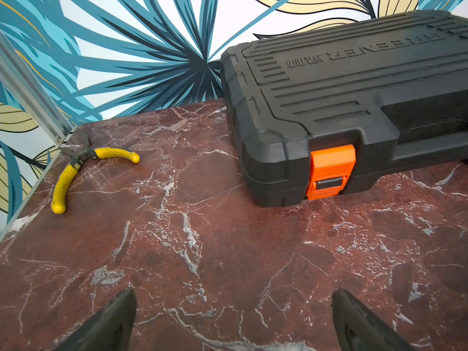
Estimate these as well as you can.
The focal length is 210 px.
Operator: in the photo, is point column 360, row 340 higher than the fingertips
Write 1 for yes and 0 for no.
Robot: 0
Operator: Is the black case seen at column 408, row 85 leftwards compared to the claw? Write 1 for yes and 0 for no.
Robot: 0
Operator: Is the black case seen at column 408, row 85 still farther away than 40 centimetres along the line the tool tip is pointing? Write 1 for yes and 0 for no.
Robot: 0
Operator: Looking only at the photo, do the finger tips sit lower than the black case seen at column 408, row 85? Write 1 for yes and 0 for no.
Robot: 1
